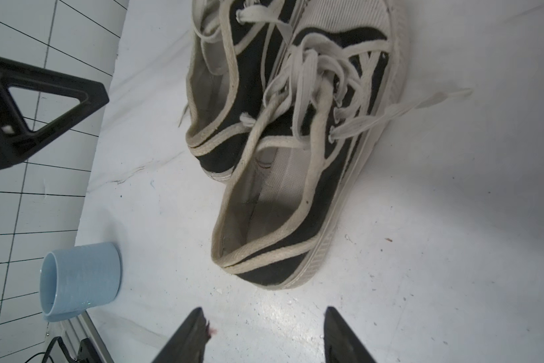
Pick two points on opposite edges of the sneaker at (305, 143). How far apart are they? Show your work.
Actual size ~ 21.7 cm
Edges: (211, 254), (406, 25)
Size in the image = sqrt((406 - 211)**2 + (254 - 25)**2) = 301 px
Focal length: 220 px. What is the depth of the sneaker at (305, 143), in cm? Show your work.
Distance from the camera = focal length * actual size / size in the image = 220 * 21.7 / 301 = 15.9 cm
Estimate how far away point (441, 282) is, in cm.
15.5
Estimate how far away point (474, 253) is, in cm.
14.8
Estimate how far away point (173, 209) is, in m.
0.33
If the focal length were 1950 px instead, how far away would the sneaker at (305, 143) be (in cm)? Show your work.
Distance from the camera = focal length * actual size / size in the image = 1950 * 21.7 / 301 = 140.6 cm
